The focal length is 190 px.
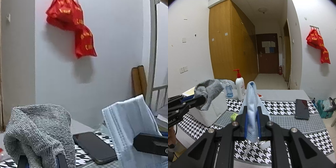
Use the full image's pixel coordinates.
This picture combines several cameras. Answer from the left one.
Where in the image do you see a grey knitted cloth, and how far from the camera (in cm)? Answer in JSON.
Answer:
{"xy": [40, 134], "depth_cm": 10.6}

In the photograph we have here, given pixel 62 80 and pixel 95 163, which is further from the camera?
pixel 62 80

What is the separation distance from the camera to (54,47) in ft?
5.086

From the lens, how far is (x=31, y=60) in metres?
1.493

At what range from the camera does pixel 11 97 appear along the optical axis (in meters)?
1.911

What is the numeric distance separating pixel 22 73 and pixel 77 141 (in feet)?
4.037

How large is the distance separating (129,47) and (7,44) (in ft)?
4.653

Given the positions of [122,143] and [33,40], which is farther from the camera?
[33,40]

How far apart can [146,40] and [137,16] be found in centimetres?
34.9

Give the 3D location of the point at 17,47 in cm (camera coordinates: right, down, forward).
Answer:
(-60.5, -35.4, 167.1)

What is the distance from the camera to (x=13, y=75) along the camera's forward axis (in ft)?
5.897

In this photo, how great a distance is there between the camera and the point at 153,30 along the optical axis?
1363 mm

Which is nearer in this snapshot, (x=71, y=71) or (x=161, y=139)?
(x=161, y=139)

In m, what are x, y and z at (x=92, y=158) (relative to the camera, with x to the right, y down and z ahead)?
(0.028, 0.196, 0.480)

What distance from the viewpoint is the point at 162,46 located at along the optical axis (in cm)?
228.7

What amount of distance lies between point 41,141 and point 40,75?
1437mm

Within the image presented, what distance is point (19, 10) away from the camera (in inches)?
61.84

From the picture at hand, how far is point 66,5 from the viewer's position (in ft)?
4.743
